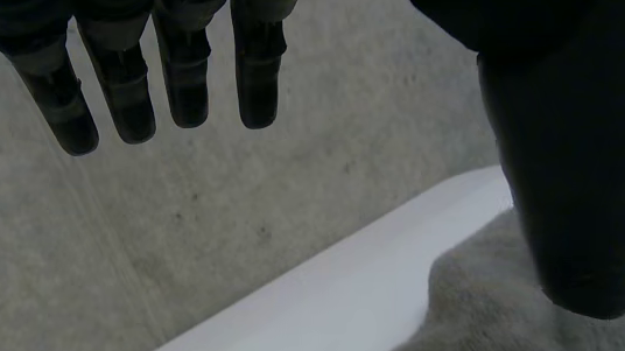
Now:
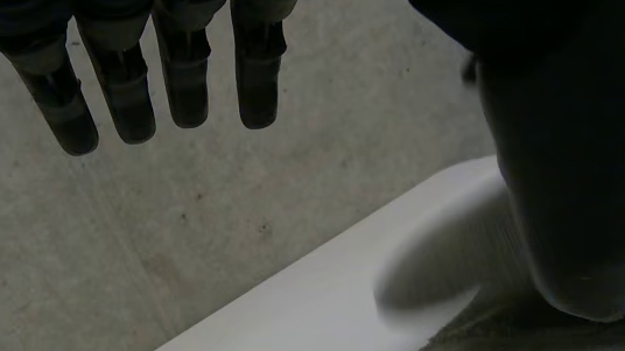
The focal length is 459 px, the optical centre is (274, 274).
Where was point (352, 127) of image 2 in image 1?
[356, 131]
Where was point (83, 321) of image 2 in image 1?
[65, 324]
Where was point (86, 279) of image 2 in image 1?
[70, 278]
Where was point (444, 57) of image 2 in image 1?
[449, 67]
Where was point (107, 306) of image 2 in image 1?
[92, 308]
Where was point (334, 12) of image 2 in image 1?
[339, 13]
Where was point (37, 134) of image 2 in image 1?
[24, 120]
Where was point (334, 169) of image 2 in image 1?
[336, 173]
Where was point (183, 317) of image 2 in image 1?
[174, 323]
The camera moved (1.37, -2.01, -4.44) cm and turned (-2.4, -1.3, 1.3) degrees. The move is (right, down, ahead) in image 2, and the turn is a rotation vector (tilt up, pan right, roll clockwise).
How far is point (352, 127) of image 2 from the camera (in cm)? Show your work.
Same point in image 1: (356, 131)
Lens distortion: small
Without the rotation = (356, 131) rotated by (2.4, 1.3, -1.3) degrees = (364, 107)
Disparity in y = 107 - 127 = -20 px
Pixels from centre = 107 - 274 = -167 px
Depth = (focal length × move down - pixels from centre × move ahead) / disparity = (459 × (-2.01) - (-167) × (-4.44)) / (-20) = (-922.59 - 741.48) / (-20) = -1664.07 / (-20) = 83.2 cm
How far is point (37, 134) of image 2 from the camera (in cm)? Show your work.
Same point in image 1: (24, 120)
Lens distortion: small
Without the rotation = (24, 120) rotated by (2.4, 1.3, -1.3) degrees = (30, 106)
Disparity in y = 106 - 134 = -28 px
Pixels from centre = 106 - 274 = -168 px
Depth = (focal length × move down - pixels from centre × move ahead) / disparity = (459 × (-2.01) - (-168) × (-4.44)) / (-28) = (-922.59 - 745.92) / (-28) = -1668.51 / (-28) = 59.6 cm
